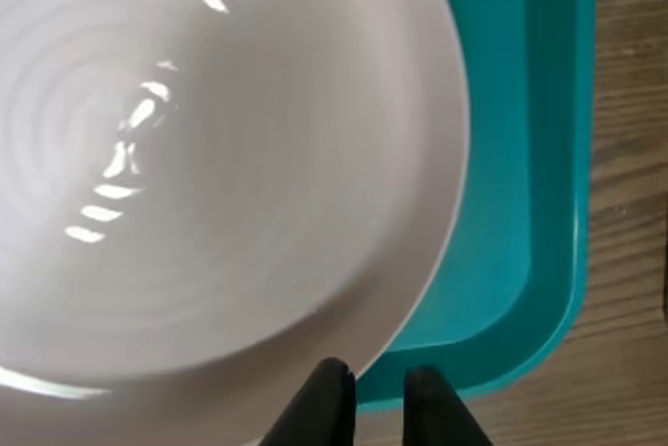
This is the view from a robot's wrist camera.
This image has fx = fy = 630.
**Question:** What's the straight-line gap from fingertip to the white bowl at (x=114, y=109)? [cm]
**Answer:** about 13 cm

